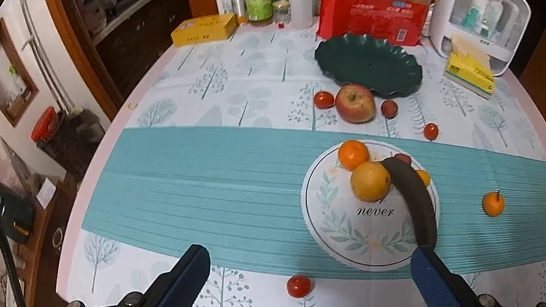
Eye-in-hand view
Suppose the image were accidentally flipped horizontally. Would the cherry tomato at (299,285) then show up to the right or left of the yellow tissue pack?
right
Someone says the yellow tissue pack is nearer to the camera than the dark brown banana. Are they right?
no
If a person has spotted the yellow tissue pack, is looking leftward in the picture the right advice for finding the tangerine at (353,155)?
yes
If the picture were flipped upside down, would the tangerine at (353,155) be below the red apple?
no
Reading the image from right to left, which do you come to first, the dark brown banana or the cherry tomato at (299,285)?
the dark brown banana
